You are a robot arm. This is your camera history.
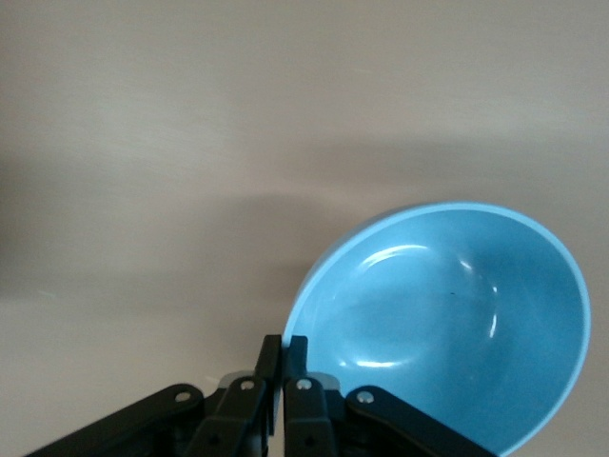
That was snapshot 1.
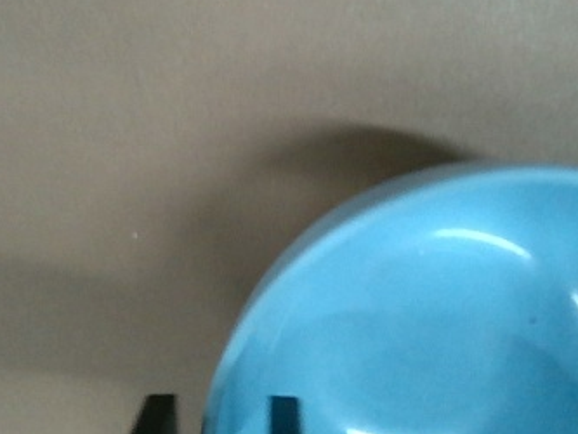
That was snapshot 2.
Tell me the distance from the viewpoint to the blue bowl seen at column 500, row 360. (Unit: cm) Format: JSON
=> {"answer_cm": 19.2}
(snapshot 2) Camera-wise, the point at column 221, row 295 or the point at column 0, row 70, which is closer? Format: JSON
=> {"answer": "point at column 0, row 70"}
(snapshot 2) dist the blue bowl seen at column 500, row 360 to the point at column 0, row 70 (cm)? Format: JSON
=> {"answer_cm": 15.5}
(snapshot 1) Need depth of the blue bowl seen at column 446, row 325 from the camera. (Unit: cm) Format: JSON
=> {"answer_cm": 19.5}
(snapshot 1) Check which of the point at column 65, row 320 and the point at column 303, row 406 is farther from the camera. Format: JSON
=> {"answer": "point at column 65, row 320"}
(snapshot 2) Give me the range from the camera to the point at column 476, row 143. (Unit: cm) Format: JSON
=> {"answer_cm": 18.0}
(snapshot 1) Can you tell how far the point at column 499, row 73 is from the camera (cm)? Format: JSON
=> {"answer_cm": 25.0}
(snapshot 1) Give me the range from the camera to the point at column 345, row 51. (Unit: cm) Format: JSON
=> {"answer_cm": 24.2}
